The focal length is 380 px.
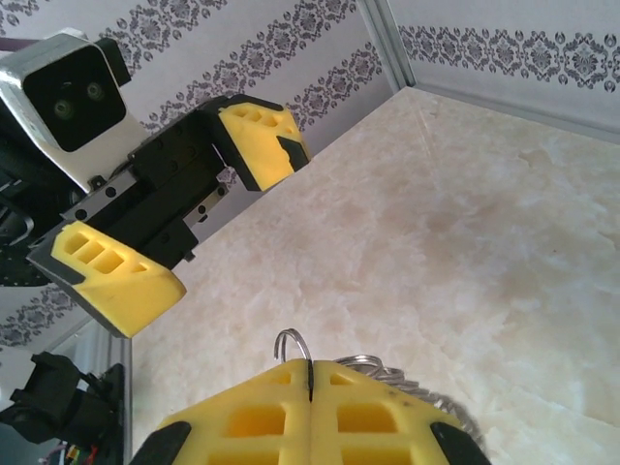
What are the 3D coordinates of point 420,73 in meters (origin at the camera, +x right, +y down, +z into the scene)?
(0.223, -0.329, 0.764)

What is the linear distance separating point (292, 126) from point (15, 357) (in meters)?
0.47

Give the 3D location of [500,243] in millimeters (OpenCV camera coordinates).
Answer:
(214, 8, 427)

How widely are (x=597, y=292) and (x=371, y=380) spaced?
1.194ft

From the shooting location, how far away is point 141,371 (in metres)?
0.59

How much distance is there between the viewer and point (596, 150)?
17.48 inches

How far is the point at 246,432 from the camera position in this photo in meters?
0.07

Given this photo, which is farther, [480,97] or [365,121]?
[365,121]

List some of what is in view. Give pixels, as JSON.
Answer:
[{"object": "thin wire ring", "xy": [292, 345]}]

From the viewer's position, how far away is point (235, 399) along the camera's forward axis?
0.07 metres

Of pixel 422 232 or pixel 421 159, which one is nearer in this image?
pixel 422 232

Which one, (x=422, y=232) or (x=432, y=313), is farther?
(x=422, y=232)

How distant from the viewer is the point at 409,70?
78.6 centimetres

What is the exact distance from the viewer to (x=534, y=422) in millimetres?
304

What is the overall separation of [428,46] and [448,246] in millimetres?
425

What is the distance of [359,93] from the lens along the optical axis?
80.4cm

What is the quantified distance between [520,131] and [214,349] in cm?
53.0

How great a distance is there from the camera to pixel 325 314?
48.7 centimetres
